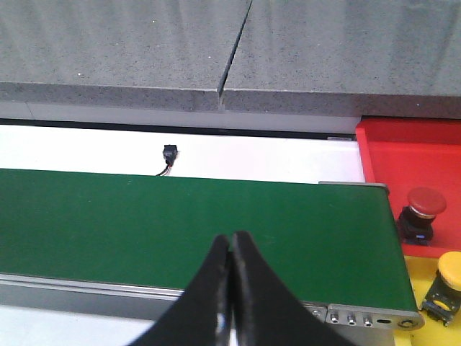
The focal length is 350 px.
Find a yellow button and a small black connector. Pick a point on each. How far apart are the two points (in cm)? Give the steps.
Yellow button: pixel (450, 259), depth ≈ 33.4 cm
Small black connector: pixel (170, 151), depth ≈ 57.4 cm
Difference across the image ≈ 32.1 cm
Depth difference = 57.4 - 33.4 = 24.0 cm
Total distance = sqrt(difference across the image^2 + depth difference^2) = sqrt(32.1^2 + 24.0^2) = 40.1 cm
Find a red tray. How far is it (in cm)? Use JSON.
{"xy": [407, 154], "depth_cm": 55.0}
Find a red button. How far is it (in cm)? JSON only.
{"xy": [428, 201], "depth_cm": 38.2}
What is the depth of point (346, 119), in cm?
56.4
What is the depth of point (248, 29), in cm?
71.7
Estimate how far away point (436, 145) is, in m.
0.558
